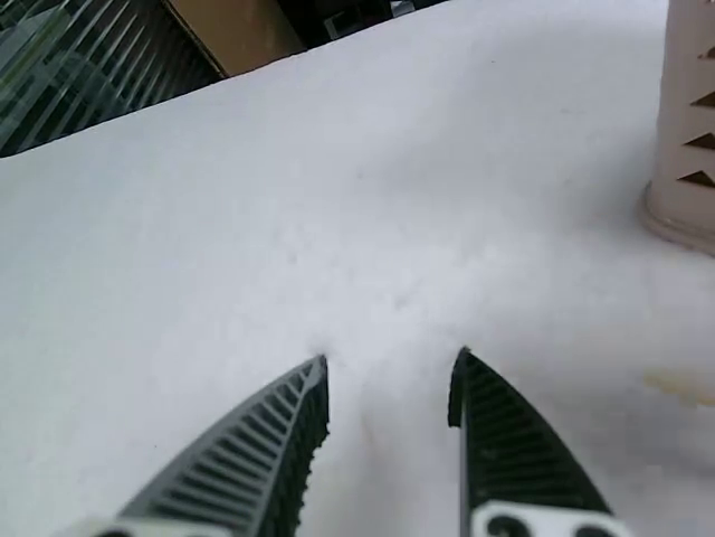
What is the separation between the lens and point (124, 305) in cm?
30.1

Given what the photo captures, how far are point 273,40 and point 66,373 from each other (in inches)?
40.27

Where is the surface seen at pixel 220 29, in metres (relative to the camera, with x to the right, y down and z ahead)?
(-0.239, -0.422, 0.895)

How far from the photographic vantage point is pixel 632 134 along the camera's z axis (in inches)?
8.77

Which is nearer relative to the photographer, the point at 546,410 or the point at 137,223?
the point at 546,410

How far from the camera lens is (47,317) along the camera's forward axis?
32.9 centimetres

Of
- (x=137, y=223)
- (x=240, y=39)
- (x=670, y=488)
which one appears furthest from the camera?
(x=240, y=39)

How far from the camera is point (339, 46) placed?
0.371 m

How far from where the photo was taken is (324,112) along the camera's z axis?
33.1cm

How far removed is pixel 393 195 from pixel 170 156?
20.2 centimetres

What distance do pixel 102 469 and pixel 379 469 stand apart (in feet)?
0.461

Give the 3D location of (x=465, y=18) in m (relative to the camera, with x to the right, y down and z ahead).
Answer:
(0.071, -0.162, 0.329)

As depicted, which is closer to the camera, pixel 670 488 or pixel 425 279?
pixel 670 488

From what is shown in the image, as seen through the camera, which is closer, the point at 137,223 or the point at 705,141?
the point at 705,141

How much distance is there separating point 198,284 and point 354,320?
4.16 inches

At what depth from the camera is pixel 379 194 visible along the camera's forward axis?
0.268m

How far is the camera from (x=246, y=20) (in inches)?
40.07

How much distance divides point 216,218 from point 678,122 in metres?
0.243

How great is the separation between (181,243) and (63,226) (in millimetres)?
140

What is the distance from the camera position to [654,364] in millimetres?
168

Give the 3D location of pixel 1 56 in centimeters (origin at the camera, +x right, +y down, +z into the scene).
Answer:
(-45.7, -27.4, 64.6)

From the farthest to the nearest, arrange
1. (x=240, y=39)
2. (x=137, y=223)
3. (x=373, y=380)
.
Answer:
1. (x=240, y=39)
2. (x=137, y=223)
3. (x=373, y=380)

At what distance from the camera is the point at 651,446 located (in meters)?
0.155
